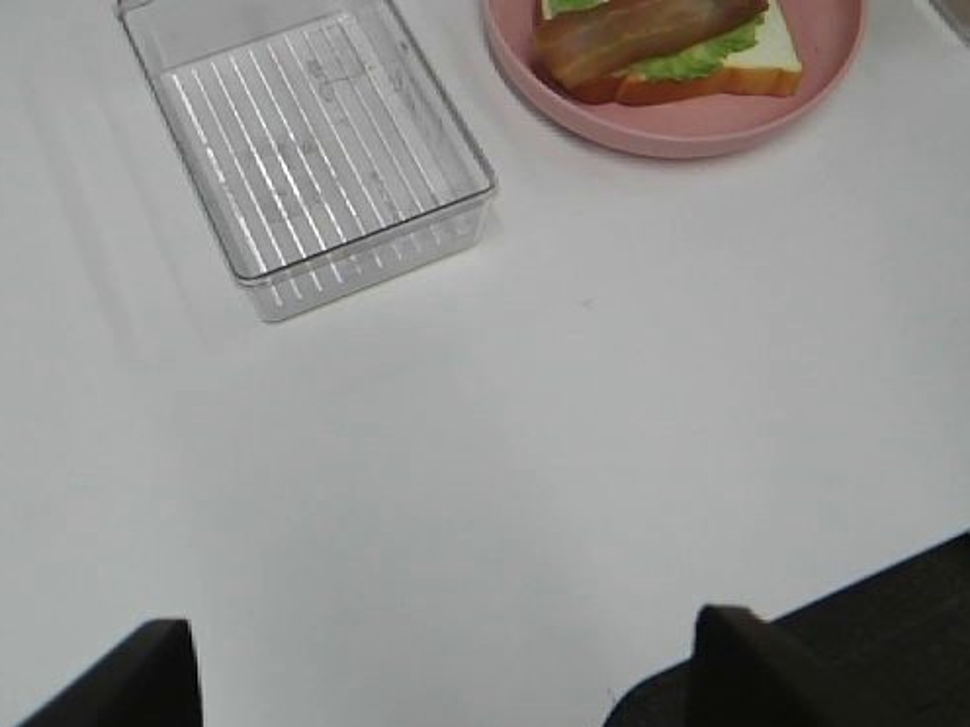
[request] gap between jaw tips and the ribbed tray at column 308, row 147?
[reply] approximately 445 mm
